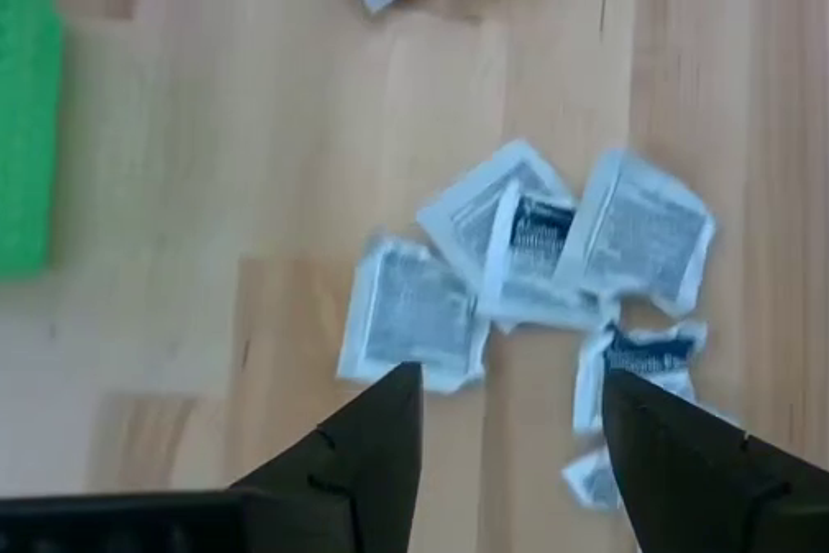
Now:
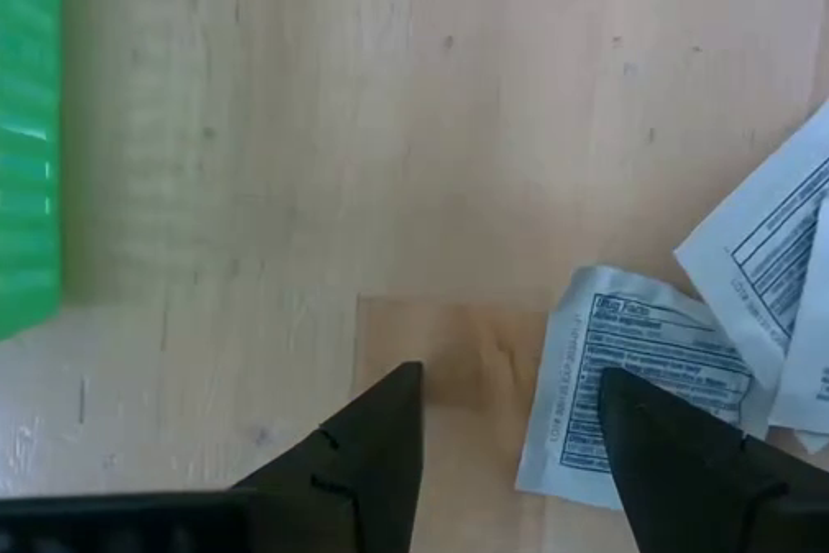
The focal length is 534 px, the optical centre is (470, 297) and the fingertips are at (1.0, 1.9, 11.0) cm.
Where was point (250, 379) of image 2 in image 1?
[167, 314]
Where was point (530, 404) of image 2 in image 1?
[346, 322]
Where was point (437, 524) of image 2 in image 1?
[283, 404]
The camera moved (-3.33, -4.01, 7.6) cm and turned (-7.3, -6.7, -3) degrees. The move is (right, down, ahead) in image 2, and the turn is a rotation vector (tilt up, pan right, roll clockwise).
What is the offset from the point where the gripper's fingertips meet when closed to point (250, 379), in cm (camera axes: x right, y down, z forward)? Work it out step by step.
In image 1: (167, 314)
Lens distortion: small
With the camera's turn undone = (167, 314) rotated by (7.3, 6.7, 3) degrees = (245, 233)
Disparity in y = 233 - 379 = -146 px
Pixels from centre = 233 - 297 = -64 px
Depth = (focal length * move down - pixels from centre * move ahead) / disparity = (534 * (-4.01) - (-64) * 7.6) / (-146) = (-2141.34 - (-486.4)) / (-146) = -1654.94 / (-146) = 11.3 cm
Right of the camera = (x - centre x) * depth / focal length = (250 - 470) * 11.3 / 534 = -4.7 cm
Down from the camera = (y - centre y) * depth / focal length = (379 - 297) * 11.3 / 534 = 1.7 cm
From the fingertips = (right, down, depth) - fingertips = (-4.7, 1.7, 11.3) - (1.0, 1.9, 11.0) = (-5.7, -0.2, 0.3) cm
Would the fingertips close on that exact spot? no
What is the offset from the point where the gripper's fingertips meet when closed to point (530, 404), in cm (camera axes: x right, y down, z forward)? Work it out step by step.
In image 1: (346, 322)
Lens distortion: small
With the camera's turn undone = (346, 322) rotated by (7.3, 6.7, 3) degrees = (411, 249)
Disparity in y = 249 - 404 = -155 px
Pixels from centre = 249 - 297 = -48 px
Depth = (focal length * move down - pixels from centre * move ahead) / disparity = (534 * (-4.01) - (-48) * 7.6) / (-155) = (-2141.34 - (-364.8)) / (-155) = -1776.54 / (-155) = 11.5 cm
Right of the camera = (x - centre x) * depth / focal length = (530 - 470) * 11.5 / 534 = 1.3 cm
Down from the camera = (y - centre y) * depth / focal length = (404 - 297) * 11.5 / 534 = 2.3 cm
From the fingertips = (right, down, depth) - fingertips = (1.3, 2.3, 11.5) - (1.0, 1.9, 11.0) = (0.3, 0.4, 0.5) cm
Would the fingertips close on that exact spot? yes
